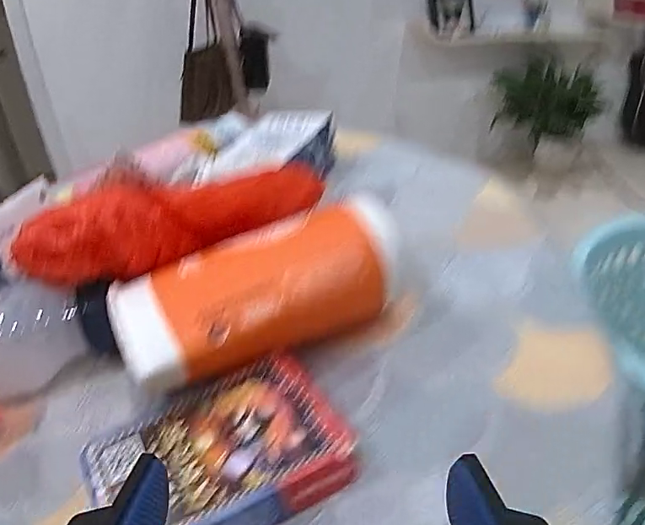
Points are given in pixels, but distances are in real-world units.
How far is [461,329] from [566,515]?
0.099 m

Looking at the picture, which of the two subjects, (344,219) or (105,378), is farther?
(105,378)

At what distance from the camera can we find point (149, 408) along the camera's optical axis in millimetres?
213

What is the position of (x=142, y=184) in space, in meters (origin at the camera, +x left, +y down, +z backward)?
(0.082, -0.038, -0.229)

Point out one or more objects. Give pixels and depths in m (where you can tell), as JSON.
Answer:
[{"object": "red-orange mesh bag", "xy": [146, 226]}, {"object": "blue-edged packet", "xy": [230, 467], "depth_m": 0.154}, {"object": "orange cup", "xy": [264, 306], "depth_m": 0.177}]

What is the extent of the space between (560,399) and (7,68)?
3.630m

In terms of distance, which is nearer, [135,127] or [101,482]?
[101,482]

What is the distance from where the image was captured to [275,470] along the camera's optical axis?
15.3 cm

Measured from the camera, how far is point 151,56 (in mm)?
1676

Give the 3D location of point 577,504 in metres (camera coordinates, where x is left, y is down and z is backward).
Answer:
(-0.088, 0.079, -0.147)

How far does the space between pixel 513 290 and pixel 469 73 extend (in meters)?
2.008

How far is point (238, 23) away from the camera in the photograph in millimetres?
1497

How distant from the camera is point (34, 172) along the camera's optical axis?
3.128 metres

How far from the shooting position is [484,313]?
23.4 centimetres

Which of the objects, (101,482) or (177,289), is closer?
(101,482)

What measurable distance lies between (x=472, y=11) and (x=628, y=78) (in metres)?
0.980

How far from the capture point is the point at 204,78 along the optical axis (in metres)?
1.468

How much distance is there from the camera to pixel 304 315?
0.605ft
